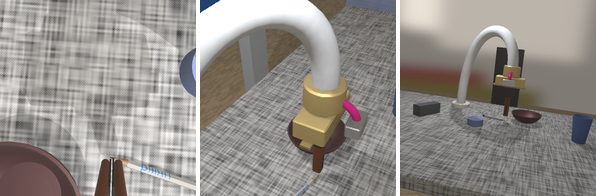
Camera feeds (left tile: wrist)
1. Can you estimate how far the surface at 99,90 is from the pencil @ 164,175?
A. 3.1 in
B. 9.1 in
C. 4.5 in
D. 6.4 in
C
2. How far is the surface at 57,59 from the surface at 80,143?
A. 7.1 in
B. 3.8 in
B
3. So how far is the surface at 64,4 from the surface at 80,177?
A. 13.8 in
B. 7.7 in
B
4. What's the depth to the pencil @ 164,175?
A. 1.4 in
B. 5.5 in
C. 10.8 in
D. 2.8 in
B
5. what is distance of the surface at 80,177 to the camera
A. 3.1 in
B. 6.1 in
B
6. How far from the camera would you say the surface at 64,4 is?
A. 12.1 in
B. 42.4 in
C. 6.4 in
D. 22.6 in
C
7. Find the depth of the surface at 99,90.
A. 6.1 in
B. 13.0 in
A
